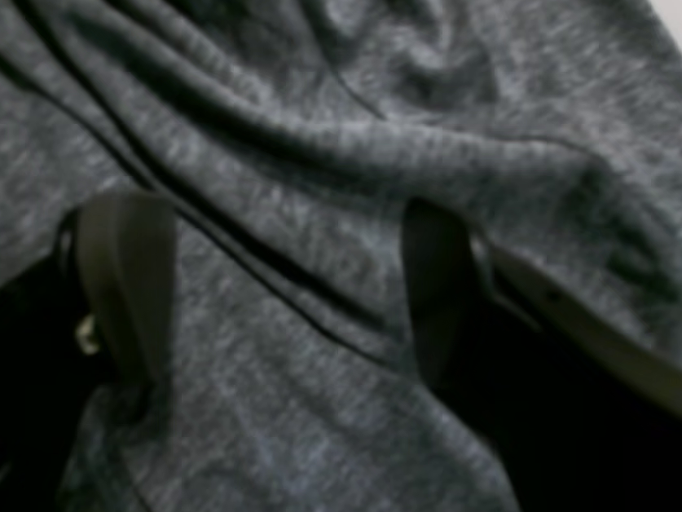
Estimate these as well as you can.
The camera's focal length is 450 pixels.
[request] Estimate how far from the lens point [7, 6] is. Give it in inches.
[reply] roughly 4.1 in
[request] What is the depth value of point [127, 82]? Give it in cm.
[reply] roughly 10.8 cm
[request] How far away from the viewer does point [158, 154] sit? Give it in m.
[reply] roughly 0.106 m
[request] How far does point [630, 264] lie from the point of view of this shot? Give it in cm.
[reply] roughly 13.2 cm
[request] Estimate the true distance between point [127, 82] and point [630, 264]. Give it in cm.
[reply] roughly 14.2 cm
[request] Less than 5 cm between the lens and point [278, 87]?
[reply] no
